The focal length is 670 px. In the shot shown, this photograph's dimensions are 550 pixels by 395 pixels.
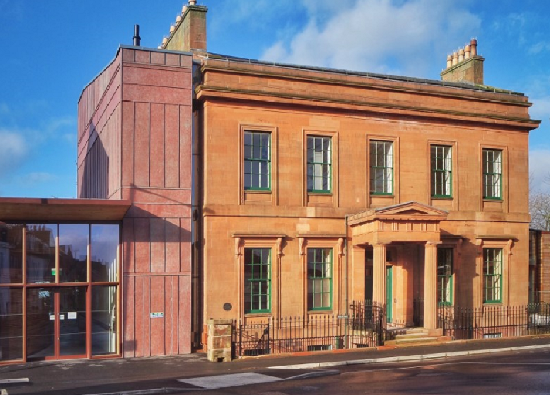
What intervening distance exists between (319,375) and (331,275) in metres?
7.00

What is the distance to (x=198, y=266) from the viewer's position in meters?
22.5

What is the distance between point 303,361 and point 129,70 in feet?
34.7

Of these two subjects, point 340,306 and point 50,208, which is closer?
point 50,208

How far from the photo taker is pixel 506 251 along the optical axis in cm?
2655

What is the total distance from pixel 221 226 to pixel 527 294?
516 inches

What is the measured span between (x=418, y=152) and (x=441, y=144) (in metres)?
1.16

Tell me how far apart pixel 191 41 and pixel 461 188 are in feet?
39.0

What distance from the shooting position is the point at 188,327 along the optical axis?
21.4 meters

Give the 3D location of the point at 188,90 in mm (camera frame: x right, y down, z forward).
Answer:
(-2844, -3521, 22146)

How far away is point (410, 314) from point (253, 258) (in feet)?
22.0

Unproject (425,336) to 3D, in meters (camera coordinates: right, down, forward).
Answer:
(5.23, 4.82, 23.19)

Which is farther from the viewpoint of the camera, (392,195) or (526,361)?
(392,195)

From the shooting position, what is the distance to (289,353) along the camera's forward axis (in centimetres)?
2106

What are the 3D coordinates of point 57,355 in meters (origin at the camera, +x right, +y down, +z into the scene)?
(-6.63, 4.84, 20.50)

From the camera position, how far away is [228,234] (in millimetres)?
22425

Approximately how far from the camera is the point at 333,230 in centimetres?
2394

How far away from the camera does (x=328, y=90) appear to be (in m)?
24.3

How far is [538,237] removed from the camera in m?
29.7

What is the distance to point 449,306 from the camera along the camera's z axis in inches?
994

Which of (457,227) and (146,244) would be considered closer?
(146,244)
